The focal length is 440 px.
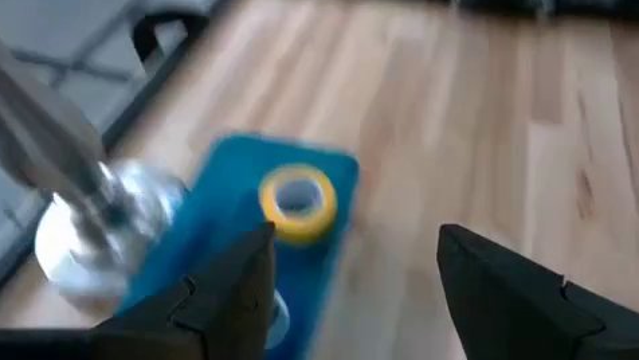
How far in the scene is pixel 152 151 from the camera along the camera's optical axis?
0.460 meters

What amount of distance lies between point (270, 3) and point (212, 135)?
0.852ft

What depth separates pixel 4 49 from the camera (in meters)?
0.235

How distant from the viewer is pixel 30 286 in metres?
0.372

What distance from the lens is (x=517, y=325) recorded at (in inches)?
2.77

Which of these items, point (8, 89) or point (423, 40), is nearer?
point (8, 89)

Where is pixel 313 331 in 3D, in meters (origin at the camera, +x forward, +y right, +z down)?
(0.330, -0.005, 0.114)

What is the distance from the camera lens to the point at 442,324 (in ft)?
1.083

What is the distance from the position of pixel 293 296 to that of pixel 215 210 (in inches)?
4.16

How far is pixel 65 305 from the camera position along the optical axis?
1.178ft

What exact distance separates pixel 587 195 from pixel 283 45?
15.08 inches

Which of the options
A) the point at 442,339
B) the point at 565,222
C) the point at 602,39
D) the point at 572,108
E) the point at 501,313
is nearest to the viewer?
the point at 501,313

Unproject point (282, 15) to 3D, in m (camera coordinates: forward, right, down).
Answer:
(0.600, -0.051, -0.228)

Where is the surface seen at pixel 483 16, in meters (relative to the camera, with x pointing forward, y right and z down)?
(0.569, 0.217, -0.215)

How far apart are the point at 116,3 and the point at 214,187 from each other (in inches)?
99.42

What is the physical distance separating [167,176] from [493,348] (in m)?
0.362

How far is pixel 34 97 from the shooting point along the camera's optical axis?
0.826 feet

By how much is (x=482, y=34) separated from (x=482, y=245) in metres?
0.527

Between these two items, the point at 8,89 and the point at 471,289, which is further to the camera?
the point at 8,89

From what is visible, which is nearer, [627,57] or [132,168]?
[132,168]

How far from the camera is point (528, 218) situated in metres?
0.380

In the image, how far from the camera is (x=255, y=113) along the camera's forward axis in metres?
0.484

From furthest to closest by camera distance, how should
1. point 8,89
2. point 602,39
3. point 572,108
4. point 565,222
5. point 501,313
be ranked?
1. point 602,39
2. point 572,108
3. point 565,222
4. point 8,89
5. point 501,313
